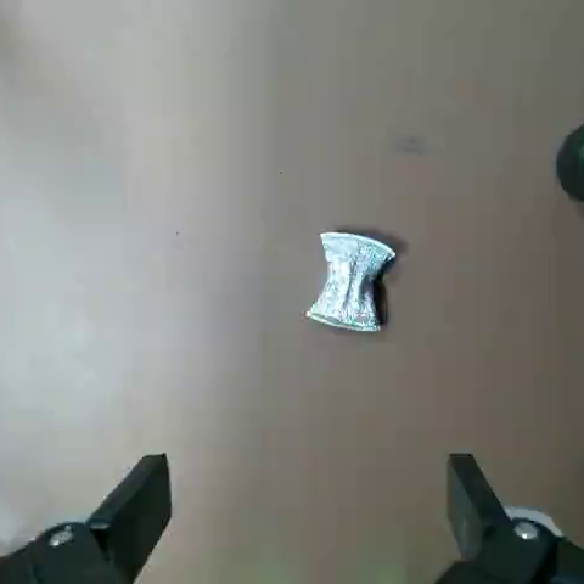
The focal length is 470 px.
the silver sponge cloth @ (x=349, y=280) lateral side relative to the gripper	Right.
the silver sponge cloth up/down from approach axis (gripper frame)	Up 0.021 metres.
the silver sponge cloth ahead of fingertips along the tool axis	0.442 metres.
